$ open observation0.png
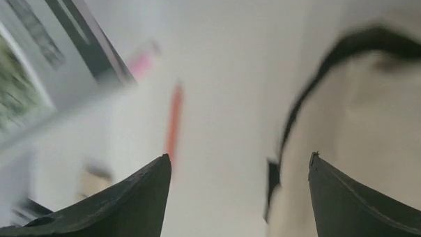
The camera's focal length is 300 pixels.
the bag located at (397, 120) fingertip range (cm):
18
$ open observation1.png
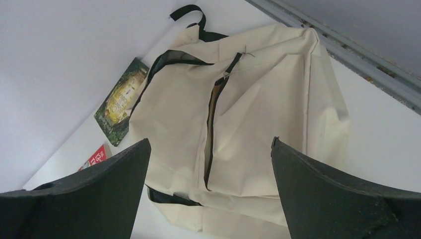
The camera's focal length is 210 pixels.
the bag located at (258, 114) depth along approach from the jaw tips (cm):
15
